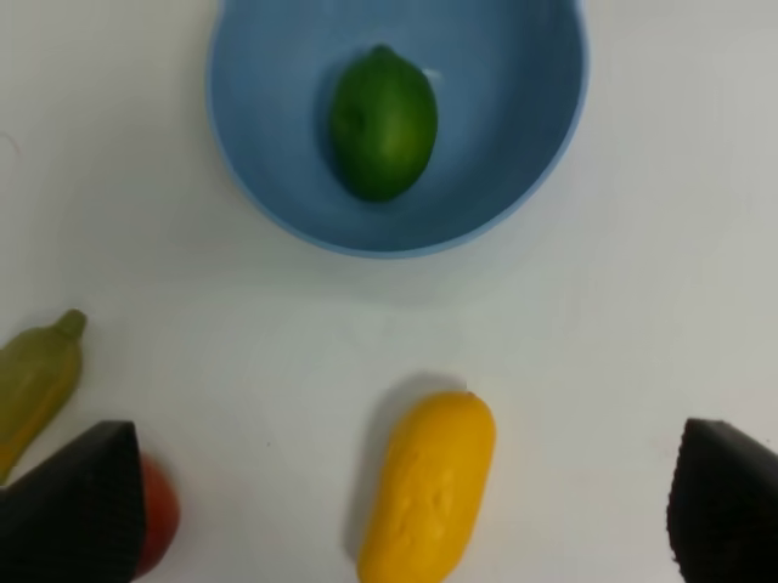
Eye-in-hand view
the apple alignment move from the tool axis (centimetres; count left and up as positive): 12.6, -18.7
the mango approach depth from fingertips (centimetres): 20.7
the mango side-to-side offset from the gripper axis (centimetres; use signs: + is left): -1.8
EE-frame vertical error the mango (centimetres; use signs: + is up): -15.7
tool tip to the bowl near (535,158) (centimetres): 26.8
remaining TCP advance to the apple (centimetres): 22.3
